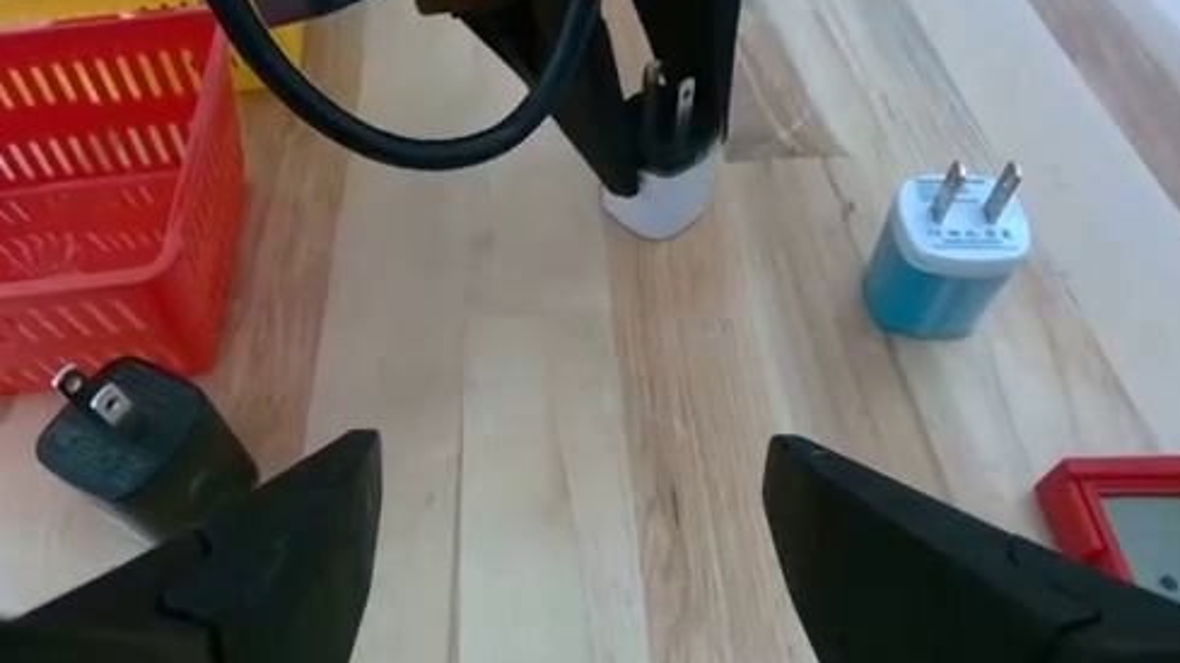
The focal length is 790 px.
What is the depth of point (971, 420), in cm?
20.3
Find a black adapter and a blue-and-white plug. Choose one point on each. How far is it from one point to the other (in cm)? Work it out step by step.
Black adapter: pixel (141, 444), depth ≈ 17.4 cm
Blue-and-white plug: pixel (954, 242), depth ≈ 19.5 cm
Difference in the image plane ≈ 19.9 cm
Depth difference = 19.5 - 17.4 = 2.1 cm
Straight-line distance = √(difference in the image plane² + depth difference²) = √(19.9² + 2.1²) = 20.0 cm
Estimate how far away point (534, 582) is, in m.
0.19
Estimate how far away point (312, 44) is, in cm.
32.7
